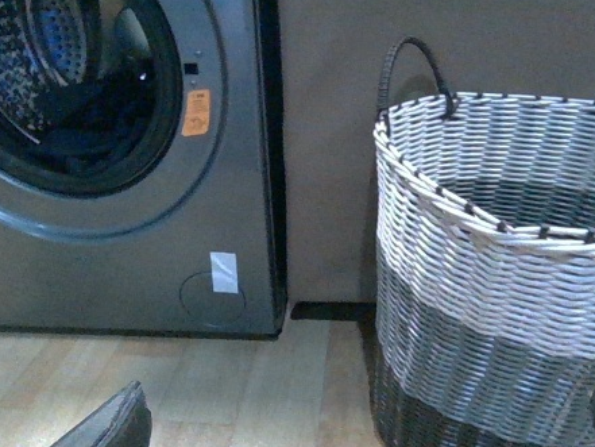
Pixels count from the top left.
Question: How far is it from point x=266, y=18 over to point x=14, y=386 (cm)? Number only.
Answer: 70.4

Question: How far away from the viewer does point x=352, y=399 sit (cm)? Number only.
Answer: 83.2

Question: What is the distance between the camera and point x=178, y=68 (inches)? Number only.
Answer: 29.1

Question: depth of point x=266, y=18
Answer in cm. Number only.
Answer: 72.4

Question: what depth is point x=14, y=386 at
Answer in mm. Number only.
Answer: 877

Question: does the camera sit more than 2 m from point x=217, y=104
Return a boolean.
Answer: false

